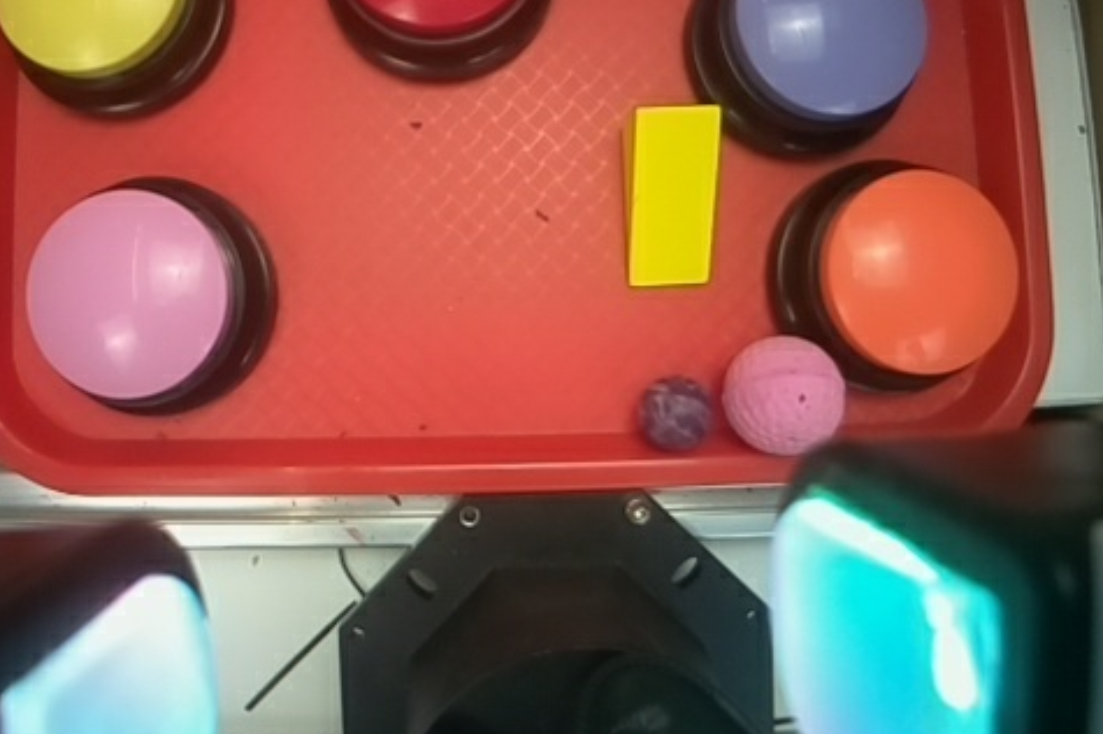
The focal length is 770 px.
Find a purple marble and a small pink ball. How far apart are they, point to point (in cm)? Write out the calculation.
Purple marble: pixel (676, 412), depth ~ 26.1 cm
Small pink ball: pixel (783, 398), depth ~ 24.8 cm
Difference in the image plane ~ 3.3 cm
Depth difference = 26.1 - 24.8 = 1.3 cm
Straight-line distance = sqrt(difference in the image plane**2 + depth difference**2) = sqrt(3.3**2 + 1.3**2) = 3.5 cm
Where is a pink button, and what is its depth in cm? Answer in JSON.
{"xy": [133, 291], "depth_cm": 24.5}
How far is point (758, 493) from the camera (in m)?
0.278
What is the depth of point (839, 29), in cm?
25.7
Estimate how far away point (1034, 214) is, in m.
0.276
